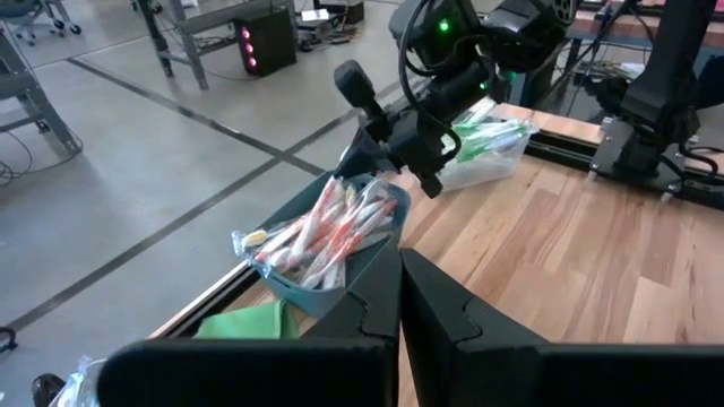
shallower of pixel (160,166) and pixel (380,42) ... Pixel (160,166)
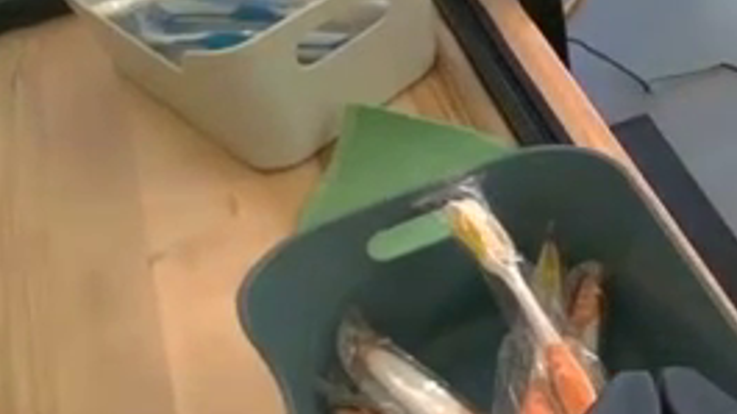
shallower of pixel (735,198) and pixel (593,6) ... Pixel (735,198)
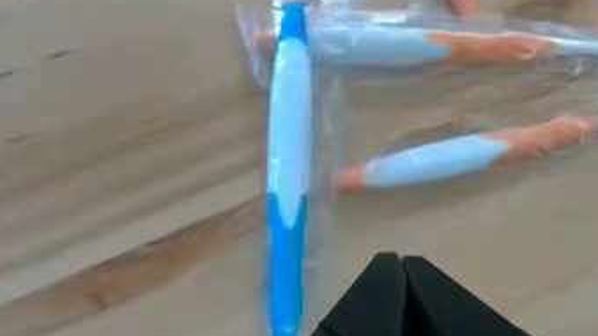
shallower of pixel (85,117) and pixel (558,269) ... Pixel (85,117)
